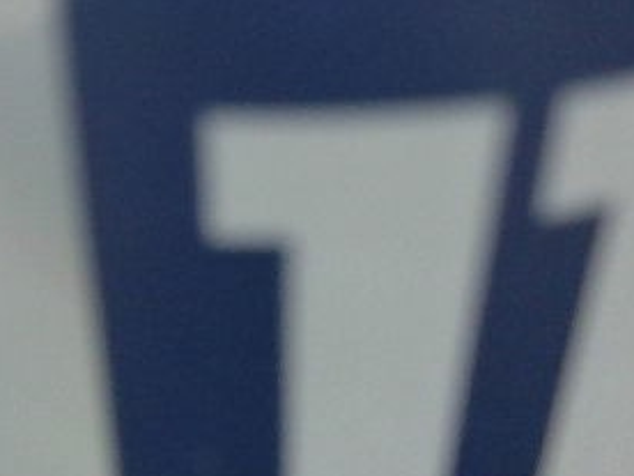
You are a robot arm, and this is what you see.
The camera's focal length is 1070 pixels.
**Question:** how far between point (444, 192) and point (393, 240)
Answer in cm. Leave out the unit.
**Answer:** 0.8

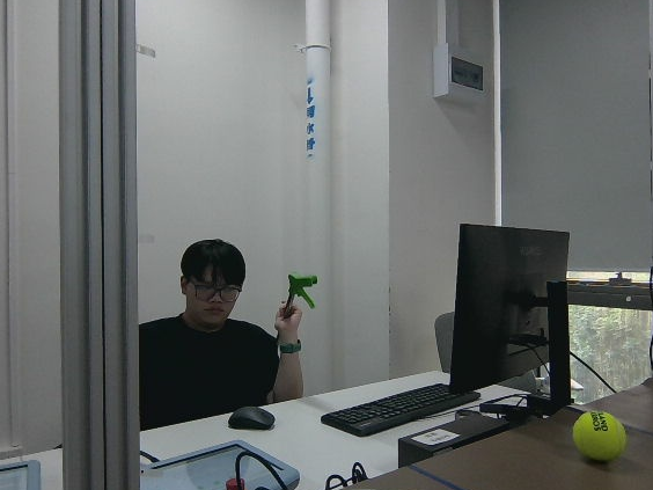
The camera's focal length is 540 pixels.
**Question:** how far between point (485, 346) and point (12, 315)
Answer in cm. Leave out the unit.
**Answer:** 188.5

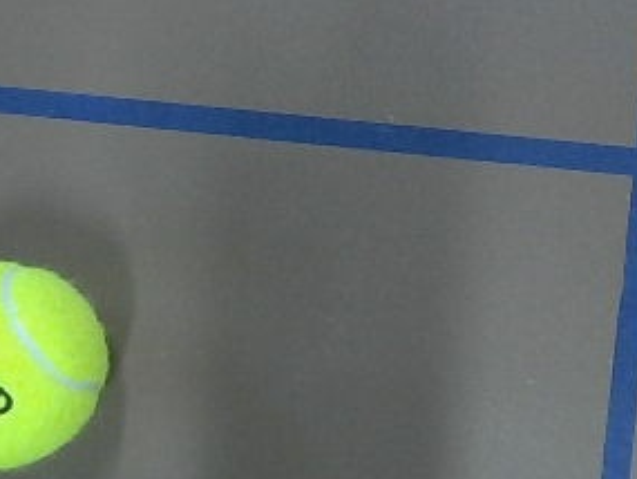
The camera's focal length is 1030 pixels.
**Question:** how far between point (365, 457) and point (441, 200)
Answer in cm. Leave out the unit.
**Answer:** 9.7

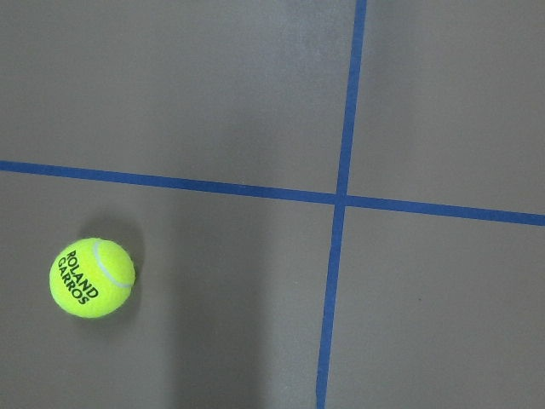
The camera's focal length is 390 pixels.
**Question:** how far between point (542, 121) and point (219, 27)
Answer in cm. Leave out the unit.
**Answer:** 31.6

